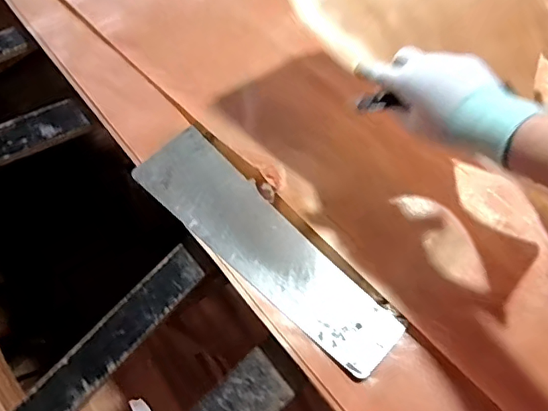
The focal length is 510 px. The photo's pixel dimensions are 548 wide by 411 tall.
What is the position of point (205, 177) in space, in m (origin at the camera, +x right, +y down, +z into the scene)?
(-0.089, -0.036, 0.660)

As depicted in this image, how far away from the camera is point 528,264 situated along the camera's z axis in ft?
1.959

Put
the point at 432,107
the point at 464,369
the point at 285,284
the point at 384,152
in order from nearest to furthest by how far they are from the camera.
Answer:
the point at 432,107
the point at 464,369
the point at 285,284
the point at 384,152

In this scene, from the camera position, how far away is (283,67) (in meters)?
0.730

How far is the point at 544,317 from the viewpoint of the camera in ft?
1.862

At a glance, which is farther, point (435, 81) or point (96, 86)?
point (96, 86)

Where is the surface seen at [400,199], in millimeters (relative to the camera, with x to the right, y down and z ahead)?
(160, -7, 643)

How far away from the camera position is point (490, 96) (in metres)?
0.449

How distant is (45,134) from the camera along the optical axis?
71.3cm

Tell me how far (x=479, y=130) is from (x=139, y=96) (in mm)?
463

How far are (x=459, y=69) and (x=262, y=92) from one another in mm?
312

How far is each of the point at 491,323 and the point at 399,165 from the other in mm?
222

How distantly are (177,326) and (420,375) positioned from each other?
0.587 metres

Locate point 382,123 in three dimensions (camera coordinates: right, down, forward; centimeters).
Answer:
(14.4, -11.0, 68.0)

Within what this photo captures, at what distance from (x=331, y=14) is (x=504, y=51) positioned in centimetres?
21.8

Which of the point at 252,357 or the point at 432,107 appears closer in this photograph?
the point at 432,107

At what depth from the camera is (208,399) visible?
56.1 cm

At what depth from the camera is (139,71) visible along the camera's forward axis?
2.388 feet

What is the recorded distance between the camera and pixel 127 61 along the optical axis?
737 mm

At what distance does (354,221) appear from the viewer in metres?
0.622

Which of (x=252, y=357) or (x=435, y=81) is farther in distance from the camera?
(x=252, y=357)

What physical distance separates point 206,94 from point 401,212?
1.026ft

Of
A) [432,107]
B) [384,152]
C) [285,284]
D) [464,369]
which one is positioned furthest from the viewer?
[384,152]
